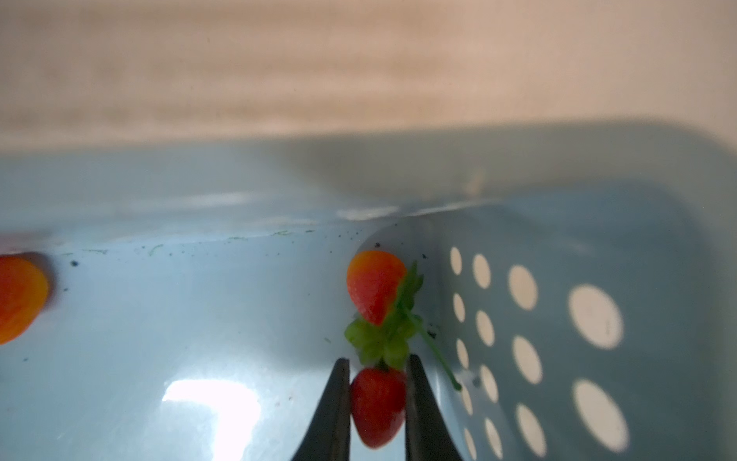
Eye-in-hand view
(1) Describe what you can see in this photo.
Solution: The view looks down into a pale blue-grey plastic basket with round holes in its side. Strawberries with green leaves lie near the corner, with dark gripper fingers around one of them, and a rounded orange-red object is partly visible at the left edge. Beyond the basket's rim is a blurry beige surface.
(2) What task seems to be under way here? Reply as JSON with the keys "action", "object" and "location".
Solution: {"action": "grasping or releasing", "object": "strawberry", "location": "inside a plastic basket"}
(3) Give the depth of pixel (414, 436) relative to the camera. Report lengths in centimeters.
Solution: 6.6 centimeters.
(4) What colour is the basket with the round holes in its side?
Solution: The basket is a pale blue-grey.
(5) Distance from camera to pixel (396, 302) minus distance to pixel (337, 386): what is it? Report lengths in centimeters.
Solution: 2.6 centimeters.
